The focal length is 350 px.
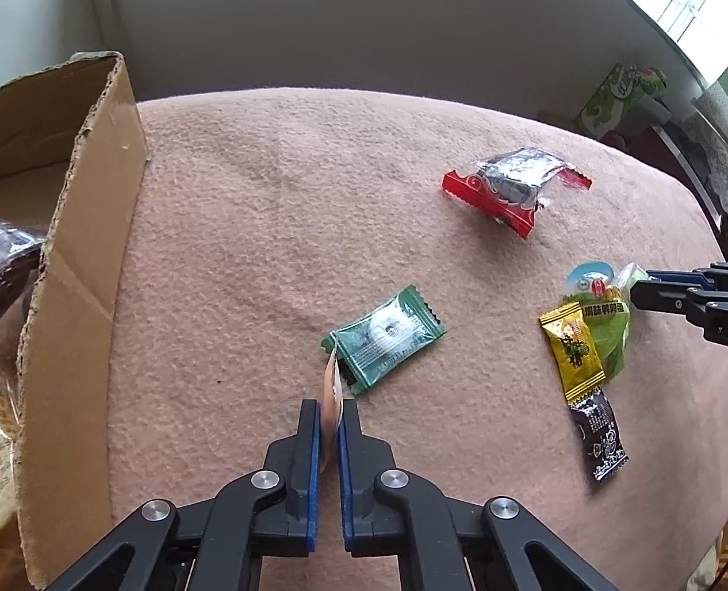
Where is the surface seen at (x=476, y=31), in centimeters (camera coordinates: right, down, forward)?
(23.1, -51.3, 52.2)

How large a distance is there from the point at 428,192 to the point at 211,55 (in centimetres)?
55.8

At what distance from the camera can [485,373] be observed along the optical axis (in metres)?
0.144

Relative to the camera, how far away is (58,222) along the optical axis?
0.216ft

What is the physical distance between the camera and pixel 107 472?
8.9cm

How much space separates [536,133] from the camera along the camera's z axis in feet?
0.768

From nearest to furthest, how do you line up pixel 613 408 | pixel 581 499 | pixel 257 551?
pixel 257 551
pixel 581 499
pixel 613 408

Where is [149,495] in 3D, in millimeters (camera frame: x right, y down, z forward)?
(-75, 71, 94)

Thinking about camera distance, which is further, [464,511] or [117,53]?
[117,53]

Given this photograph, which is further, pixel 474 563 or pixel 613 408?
pixel 613 408

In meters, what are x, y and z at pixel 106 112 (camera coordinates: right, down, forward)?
(-0.087, -0.067, 0.087)

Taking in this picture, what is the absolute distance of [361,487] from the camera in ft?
0.240

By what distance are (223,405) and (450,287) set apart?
10.7cm

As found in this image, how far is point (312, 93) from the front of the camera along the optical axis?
0.621 feet

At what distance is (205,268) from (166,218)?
0.110ft

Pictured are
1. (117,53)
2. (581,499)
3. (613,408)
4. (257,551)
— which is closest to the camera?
(257,551)

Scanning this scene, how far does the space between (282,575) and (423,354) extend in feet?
0.334

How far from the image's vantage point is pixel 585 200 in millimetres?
217

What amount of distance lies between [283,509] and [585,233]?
0.759 ft

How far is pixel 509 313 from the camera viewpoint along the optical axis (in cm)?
16.0

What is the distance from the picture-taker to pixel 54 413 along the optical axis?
61 millimetres

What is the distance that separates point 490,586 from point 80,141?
15.7 centimetres
